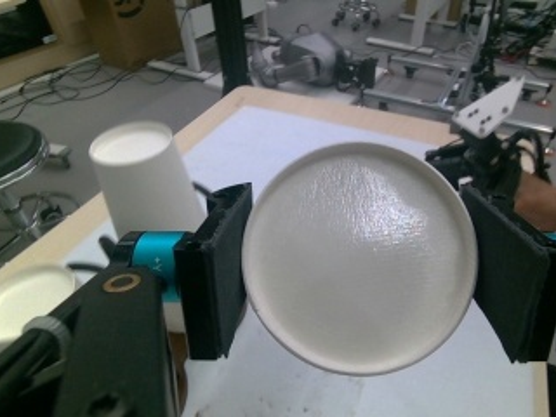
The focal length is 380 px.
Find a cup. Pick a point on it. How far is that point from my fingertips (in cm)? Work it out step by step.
Where the fingertips would meet: pixel (353, 233), depth ≈ 11.4 cm
Cup: pixel (152, 197), depth ≈ 25.9 cm
Forward = object depth - fingertip depth = 25.9 - 11.4 = 14.5 cm
Right of the fingertips ≈ -12.6 cm
Down from the fingertips ≈ -1.5 cm
Distance = √(forward² + right² + down²) = √(14.5² + (-12.6)² + (-1.5)²) = 19.3 cm
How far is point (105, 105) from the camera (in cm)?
205.5
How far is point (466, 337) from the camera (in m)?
0.367
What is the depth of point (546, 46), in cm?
247.7
